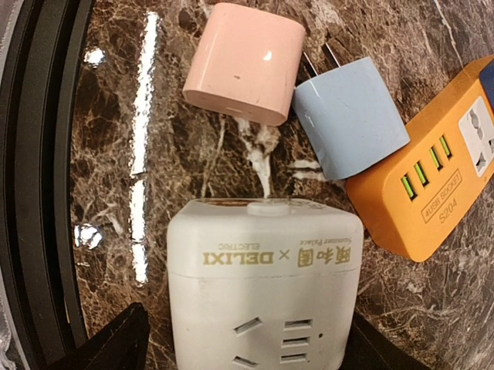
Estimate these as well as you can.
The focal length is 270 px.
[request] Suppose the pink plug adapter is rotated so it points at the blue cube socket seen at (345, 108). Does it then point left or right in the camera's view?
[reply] right
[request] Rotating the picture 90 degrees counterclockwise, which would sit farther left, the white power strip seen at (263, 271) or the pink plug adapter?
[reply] the pink plug adapter
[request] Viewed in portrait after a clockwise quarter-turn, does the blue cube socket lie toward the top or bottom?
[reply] bottom
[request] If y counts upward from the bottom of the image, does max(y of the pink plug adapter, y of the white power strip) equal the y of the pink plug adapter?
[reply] yes
